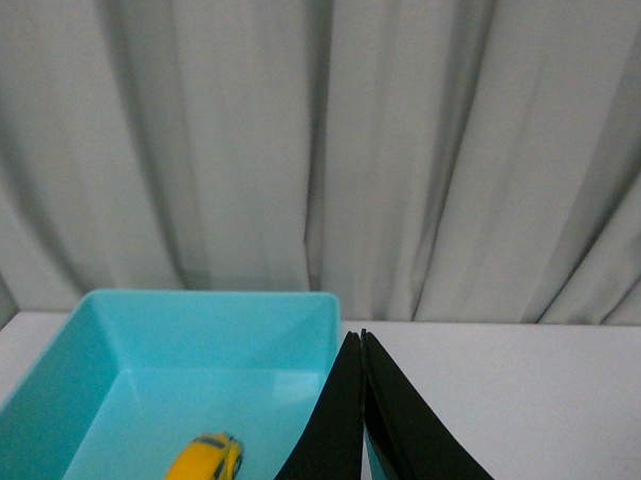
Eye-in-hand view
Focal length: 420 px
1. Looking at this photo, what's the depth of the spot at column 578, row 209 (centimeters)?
It's 43.4 centimeters away.
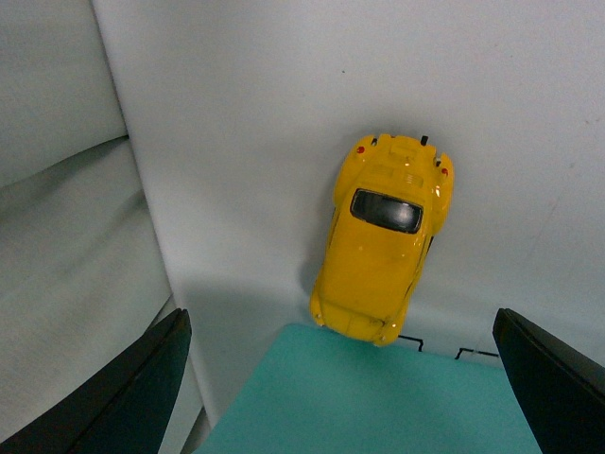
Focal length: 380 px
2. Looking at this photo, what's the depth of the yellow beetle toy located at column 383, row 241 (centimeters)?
It's 14.1 centimeters away.
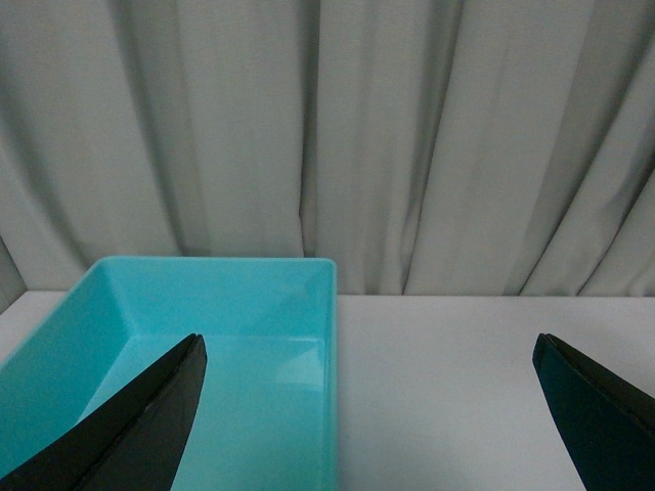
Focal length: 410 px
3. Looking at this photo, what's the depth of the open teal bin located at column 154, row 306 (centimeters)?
It's 44.1 centimeters away.
